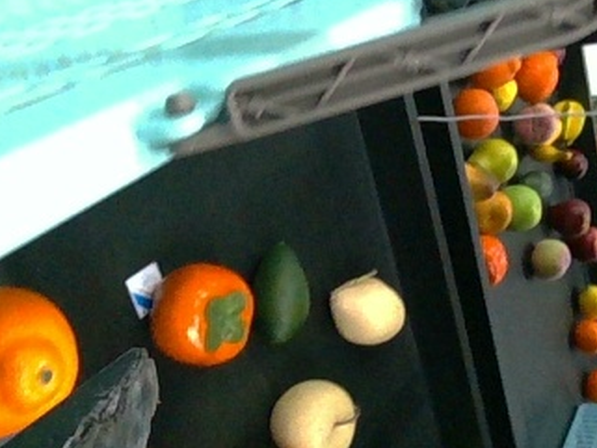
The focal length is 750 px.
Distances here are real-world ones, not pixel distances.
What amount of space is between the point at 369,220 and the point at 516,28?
0.730 metres

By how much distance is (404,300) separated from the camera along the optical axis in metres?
0.956

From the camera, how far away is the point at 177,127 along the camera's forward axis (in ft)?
0.564

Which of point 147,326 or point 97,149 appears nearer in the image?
point 97,149

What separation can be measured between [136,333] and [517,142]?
92.2 cm

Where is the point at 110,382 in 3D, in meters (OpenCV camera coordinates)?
(-0.022, 0.019, 0.092)

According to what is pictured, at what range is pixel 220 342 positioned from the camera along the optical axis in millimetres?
603

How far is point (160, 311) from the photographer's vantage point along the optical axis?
59.6cm

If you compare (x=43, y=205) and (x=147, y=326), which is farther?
(x=147, y=326)

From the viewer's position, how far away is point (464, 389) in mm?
978

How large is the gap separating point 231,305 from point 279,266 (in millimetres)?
111

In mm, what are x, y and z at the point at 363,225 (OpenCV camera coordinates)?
(79, 2, 884)

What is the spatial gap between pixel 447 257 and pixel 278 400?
0.296 m

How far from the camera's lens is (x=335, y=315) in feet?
2.666

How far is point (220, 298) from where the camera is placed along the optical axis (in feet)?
1.971

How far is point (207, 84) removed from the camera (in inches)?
7.01

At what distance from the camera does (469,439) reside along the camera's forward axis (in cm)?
101.0

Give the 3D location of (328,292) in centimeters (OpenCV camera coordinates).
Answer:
(3.4, 7.6, 82.1)

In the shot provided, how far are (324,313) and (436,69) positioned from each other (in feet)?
2.161

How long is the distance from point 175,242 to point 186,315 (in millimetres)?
79
